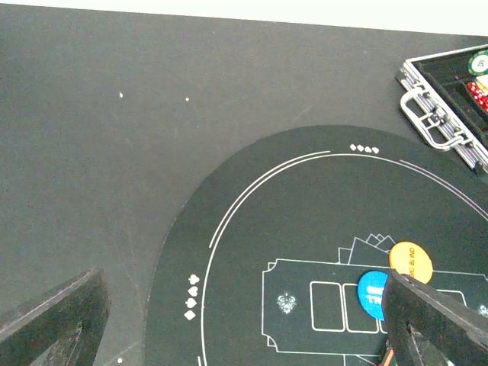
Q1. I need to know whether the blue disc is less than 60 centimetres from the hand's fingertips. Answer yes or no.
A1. yes

